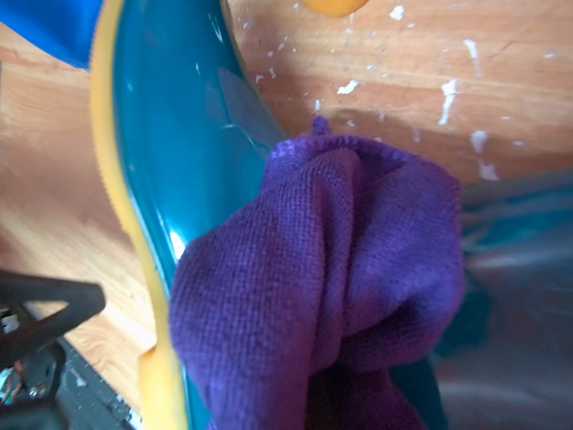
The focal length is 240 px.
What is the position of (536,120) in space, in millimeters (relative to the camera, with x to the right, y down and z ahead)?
(115, -40, 110)

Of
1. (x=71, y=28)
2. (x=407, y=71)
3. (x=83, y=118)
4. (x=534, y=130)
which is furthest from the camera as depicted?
(x=83, y=118)

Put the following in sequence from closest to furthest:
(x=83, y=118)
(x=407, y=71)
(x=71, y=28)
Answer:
(x=407, y=71)
(x=71, y=28)
(x=83, y=118)

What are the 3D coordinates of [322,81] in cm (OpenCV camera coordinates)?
(2.3, -7.9, 15.2)

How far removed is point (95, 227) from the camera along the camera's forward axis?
24.2cm

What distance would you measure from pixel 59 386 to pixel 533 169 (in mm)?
423

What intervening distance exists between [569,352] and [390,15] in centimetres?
17.5

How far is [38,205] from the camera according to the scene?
289mm

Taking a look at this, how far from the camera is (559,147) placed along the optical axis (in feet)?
0.35

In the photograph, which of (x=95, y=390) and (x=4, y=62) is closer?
(x=95, y=390)

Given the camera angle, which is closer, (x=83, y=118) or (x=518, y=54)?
(x=518, y=54)

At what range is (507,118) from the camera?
11.4 cm

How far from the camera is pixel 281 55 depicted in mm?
164

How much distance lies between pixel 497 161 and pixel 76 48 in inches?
10.97

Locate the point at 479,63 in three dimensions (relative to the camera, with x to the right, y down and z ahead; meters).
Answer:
(0.097, -0.071, 0.119)

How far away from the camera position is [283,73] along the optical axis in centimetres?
16.3

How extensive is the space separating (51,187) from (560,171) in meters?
0.43

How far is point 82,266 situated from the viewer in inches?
9.75

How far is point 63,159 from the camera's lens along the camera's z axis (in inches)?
10.68

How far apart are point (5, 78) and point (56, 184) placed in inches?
8.47

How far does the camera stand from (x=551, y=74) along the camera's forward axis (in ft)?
0.35

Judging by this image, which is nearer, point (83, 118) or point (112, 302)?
point (112, 302)

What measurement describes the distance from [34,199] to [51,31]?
220 millimetres
